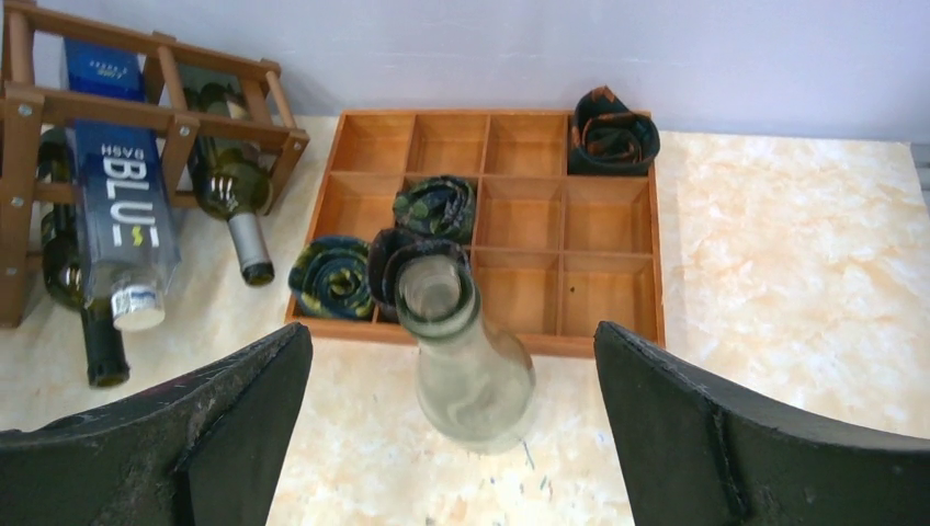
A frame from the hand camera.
How far forward is the orange-brown compartment tray at pixel (563, 249), measured from the fingertips along where the gripper points in mm? No need to be exact. Digits only. 248
Which side would I find the rack at pixel (33, 106) on relative to my fingers, left or right? left
hmm, the orange-brown compartment tray at pixel (563, 249)... left of my hand or right? right
If the gripper were to line up with the wine bottle at pixel (108, 367), would it shift left or right? left
how far ahead of the gripper tips is the wine bottle at pixel (108, 367) along its axis
In mm, please. No need to be exact. Digits only. 116
